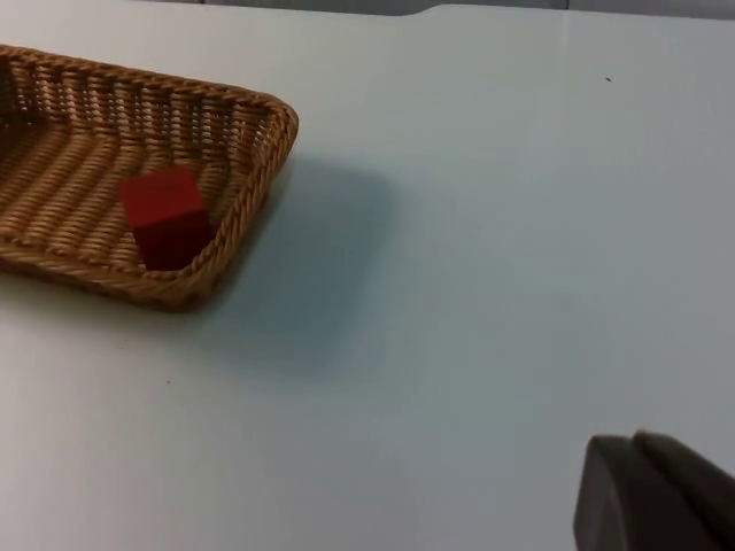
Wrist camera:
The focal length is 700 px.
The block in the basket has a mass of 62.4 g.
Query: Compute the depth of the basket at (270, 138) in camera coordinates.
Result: 52.4 centimetres
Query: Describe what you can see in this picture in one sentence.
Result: A brown wicker basket holding a red block sits on a pale, smooth surface, with part of a dark gripper showing in the bottom right corner.
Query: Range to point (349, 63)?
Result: 67.4 centimetres
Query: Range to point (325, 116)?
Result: 62.3 centimetres
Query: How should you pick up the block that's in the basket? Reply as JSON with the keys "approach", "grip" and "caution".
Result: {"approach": "Come down from above, into the open top of the basket", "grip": "Close the jaws on two opposite sides of the block", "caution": "Avoid catching the woven rim, as the block sits close to the basket's side"}
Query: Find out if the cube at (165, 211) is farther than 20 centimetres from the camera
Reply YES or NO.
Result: YES
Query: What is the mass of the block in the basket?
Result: 62.4 g
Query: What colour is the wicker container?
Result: The wicker container is brown.
